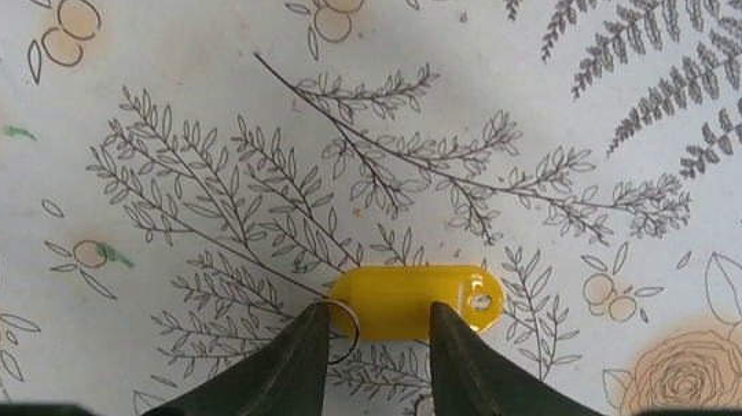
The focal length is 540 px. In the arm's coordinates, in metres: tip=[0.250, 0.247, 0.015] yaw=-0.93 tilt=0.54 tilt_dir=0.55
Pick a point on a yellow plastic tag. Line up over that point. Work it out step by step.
Yellow plastic tag: at (389, 298)
Spot straight below the gripper: (377, 314)
Error right in the image ≈ 0.004 m
Error up in the image ≈ 0.005 m
Image right, in the arm's axes = (cos(yaw), sin(yaw)) = (cos(-0.93), sin(-0.93)) = (0.598, -0.802)
Image up, in the arm's axes = (-sin(yaw), cos(yaw)) = (0.802, 0.598)
Move = error right × image right + error up × image up = 0.004 × (0.598, -0.802) + 0.005 × (0.802, 0.598) = (0.006, 0.000) m
Goal = tip + move = (0.250, 0.247) + (0.006, 0.000) = (0.256, 0.247) m
Length of the move = √(0.006² + 0.000²) = 0.006 m
Lined up before moving (within 0.02 m)? 0.006 < 0.02, so yes
